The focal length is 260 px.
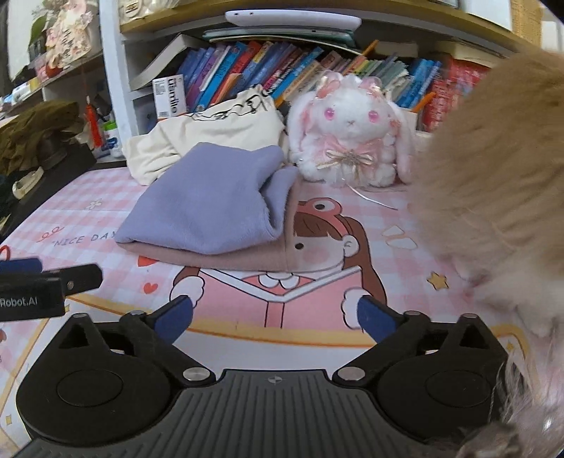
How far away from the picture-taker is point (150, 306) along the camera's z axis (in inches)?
8.86

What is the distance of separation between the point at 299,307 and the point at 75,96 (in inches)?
38.27

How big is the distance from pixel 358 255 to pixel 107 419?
0.870 feet

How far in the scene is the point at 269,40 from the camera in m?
0.403

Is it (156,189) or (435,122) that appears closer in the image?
(156,189)

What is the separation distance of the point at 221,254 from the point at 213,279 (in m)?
0.028

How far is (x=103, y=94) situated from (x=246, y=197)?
74.2 centimetres

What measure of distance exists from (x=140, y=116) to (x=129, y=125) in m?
0.045

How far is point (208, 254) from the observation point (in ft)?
0.772

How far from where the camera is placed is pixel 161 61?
416mm

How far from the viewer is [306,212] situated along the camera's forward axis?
1.108 ft

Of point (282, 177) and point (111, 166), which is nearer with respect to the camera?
point (282, 177)

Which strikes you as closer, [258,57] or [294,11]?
[294,11]

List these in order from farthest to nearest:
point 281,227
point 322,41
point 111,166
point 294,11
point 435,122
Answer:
point 111,166 > point 435,122 > point 322,41 > point 294,11 > point 281,227

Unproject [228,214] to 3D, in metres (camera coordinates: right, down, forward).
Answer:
(-0.044, -0.021, 0.254)

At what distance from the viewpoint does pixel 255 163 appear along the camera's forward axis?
334 mm

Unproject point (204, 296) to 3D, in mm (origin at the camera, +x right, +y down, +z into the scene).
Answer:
(-65, 57, 235)

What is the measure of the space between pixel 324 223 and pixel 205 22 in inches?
19.49

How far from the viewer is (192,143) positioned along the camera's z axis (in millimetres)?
440

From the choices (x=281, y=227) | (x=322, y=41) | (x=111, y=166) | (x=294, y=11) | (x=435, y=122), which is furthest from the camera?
(x=111, y=166)

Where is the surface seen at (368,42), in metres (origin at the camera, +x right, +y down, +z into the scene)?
(0.189, -0.385, 0.395)

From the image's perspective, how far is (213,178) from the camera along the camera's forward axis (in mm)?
332

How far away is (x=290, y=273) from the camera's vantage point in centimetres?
25.4
